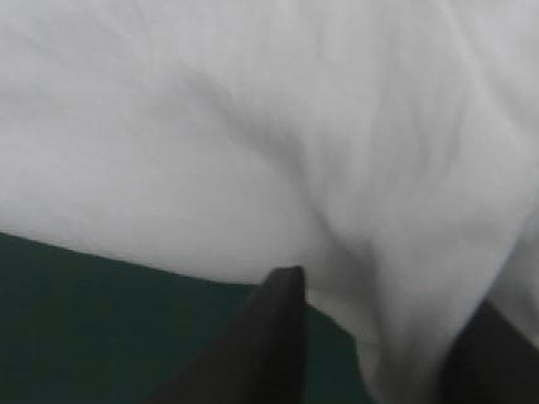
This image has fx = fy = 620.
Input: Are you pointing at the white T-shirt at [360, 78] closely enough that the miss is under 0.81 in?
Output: No
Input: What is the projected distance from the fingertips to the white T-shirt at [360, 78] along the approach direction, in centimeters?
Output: 1.9
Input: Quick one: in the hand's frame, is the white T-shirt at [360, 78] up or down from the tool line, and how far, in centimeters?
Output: 4.2 up
